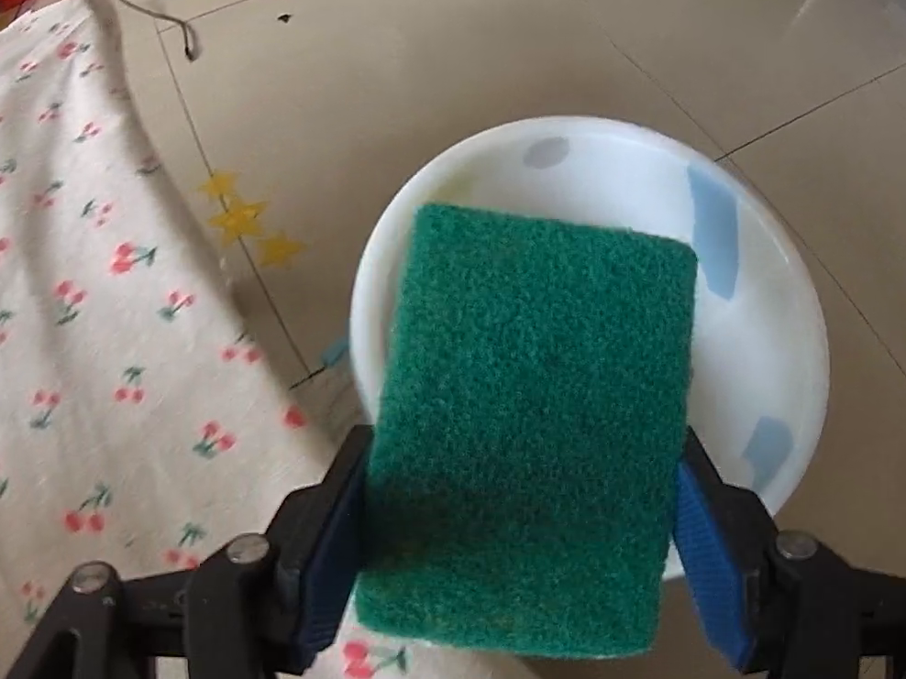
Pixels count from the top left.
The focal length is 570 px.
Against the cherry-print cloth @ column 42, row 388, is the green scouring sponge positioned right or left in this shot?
Right.

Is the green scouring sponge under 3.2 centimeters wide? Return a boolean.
False

